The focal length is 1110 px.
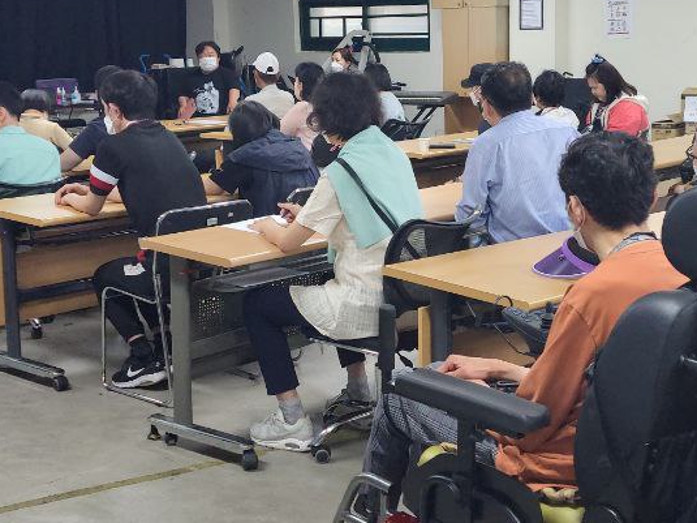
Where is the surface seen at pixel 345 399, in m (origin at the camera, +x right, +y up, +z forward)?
(-0.01, -0.54, 4.42)

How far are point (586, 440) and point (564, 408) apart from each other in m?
0.20

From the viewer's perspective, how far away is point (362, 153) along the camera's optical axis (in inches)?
145

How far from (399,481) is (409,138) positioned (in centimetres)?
565

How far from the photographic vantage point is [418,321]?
4001mm

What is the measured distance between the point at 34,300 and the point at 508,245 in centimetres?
247

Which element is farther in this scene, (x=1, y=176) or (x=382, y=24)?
(x=382, y=24)

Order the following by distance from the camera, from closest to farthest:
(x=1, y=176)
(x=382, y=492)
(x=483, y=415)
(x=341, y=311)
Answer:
1. (x=483, y=415)
2. (x=382, y=492)
3. (x=341, y=311)
4. (x=1, y=176)

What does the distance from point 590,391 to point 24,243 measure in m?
3.77

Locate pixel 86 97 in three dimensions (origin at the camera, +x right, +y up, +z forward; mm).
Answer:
(-2757, 1744, 11831)

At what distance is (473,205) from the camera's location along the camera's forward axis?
4.15 metres

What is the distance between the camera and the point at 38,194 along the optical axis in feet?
17.0

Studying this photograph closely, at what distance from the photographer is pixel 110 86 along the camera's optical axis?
15.2 feet

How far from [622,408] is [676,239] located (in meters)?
0.28

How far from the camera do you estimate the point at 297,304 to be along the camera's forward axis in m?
3.81

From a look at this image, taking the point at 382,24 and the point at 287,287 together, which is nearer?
the point at 287,287

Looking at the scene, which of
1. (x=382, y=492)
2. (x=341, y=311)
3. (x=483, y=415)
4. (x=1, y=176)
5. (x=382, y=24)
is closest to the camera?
(x=483, y=415)

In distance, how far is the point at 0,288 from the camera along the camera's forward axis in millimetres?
4861

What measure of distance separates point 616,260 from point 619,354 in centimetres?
32

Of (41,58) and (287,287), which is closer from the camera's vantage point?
(287,287)

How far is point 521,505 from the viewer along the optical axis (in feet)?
6.65

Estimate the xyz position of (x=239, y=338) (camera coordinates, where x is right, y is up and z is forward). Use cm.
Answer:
(-42, -29, 434)

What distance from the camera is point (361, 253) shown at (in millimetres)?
3754
